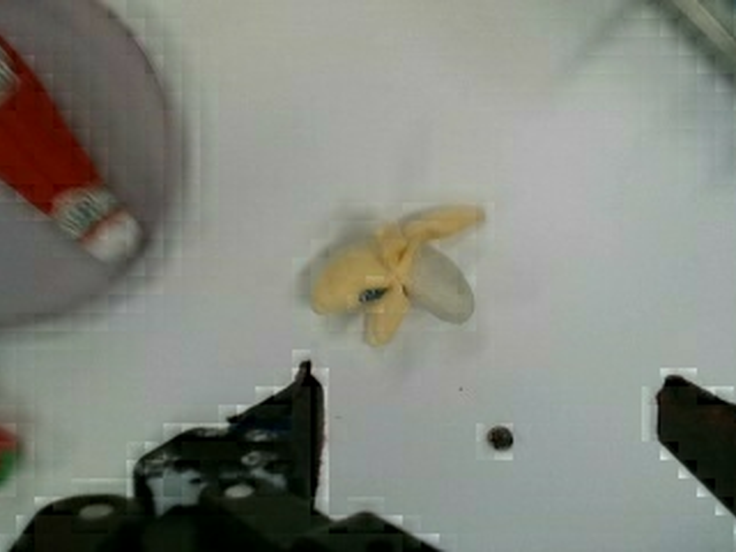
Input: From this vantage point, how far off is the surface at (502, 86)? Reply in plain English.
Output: The z-distance from the camera to the surface at (502, 86) is 50.9 cm.
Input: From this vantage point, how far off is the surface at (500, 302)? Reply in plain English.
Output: The z-distance from the camera to the surface at (500, 302) is 49.3 cm.
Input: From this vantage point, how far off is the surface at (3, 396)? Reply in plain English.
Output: The z-distance from the camera to the surface at (3, 396) is 48.3 cm.
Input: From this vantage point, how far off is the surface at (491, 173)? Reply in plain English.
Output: The z-distance from the camera to the surface at (491, 173) is 50.2 cm.
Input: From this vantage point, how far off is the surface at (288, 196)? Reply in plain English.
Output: The z-distance from the camera to the surface at (288, 196) is 49.3 cm.
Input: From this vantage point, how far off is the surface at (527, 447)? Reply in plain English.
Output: The z-distance from the camera to the surface at (527, 447) is 48.1 cm.
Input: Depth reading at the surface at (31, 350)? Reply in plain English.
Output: In this image, the depth of the surface at (31, 350) is roughly 48.4 cm.
